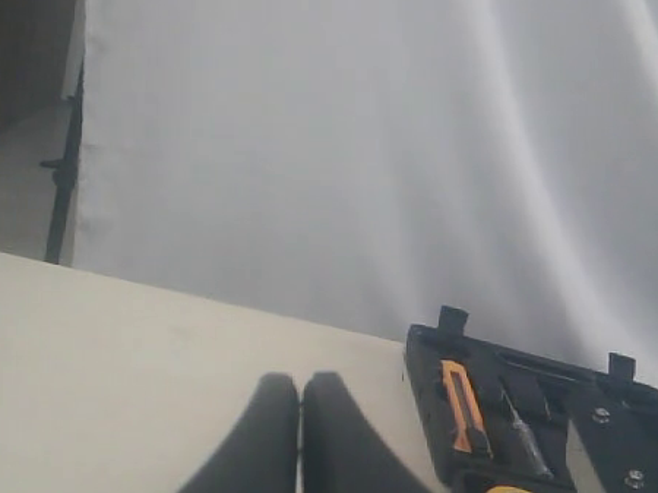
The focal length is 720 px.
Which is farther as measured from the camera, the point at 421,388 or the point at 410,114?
the point at 410,114

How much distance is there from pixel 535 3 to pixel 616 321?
0.319 metres

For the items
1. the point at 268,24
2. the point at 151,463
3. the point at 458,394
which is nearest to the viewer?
the point at 151,463

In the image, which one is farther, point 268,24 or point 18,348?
point 268,24

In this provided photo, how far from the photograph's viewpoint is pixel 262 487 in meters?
0.070

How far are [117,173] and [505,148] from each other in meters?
0.373

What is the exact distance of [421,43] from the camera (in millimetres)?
648

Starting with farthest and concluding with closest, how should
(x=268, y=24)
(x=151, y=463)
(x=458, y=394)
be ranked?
1. (x=268, y=24)
2. (x=458, y=394)
3. (x=151, y=463)

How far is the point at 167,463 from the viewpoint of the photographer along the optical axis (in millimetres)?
416

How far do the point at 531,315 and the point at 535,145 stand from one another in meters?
0.170

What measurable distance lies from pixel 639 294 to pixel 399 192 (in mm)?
260

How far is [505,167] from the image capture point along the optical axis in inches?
27.05

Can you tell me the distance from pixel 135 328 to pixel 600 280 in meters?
0.454

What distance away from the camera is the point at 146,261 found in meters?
0.743

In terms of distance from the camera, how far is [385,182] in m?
0.697

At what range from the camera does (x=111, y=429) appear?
428mm

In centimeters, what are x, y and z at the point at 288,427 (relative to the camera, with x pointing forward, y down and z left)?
(8.4, 2.1, 0.5)

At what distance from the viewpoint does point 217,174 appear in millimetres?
699

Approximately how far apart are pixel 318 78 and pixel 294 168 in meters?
0.090

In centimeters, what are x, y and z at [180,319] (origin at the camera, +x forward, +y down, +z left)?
(56.8, 5.8, 11.8)

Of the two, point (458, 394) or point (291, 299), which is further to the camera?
point (291, 299)

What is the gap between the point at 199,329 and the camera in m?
0.563

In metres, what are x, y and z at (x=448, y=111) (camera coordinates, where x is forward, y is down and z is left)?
(0.670, -0.124, -0.110)
